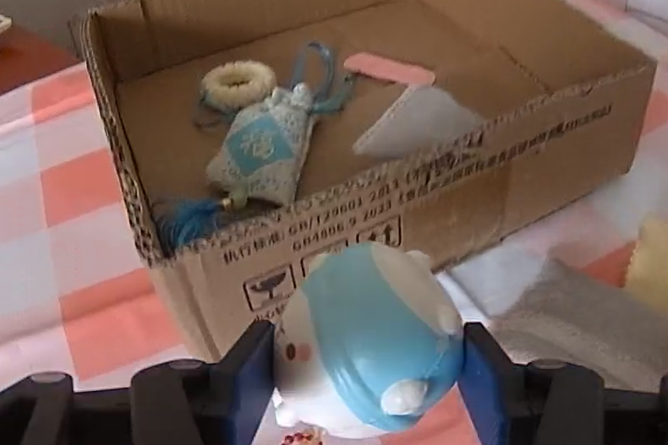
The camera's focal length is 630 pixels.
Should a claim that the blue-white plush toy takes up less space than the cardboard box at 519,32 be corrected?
no
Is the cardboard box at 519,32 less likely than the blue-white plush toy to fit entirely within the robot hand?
yes
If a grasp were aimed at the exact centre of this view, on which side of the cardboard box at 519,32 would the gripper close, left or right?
left
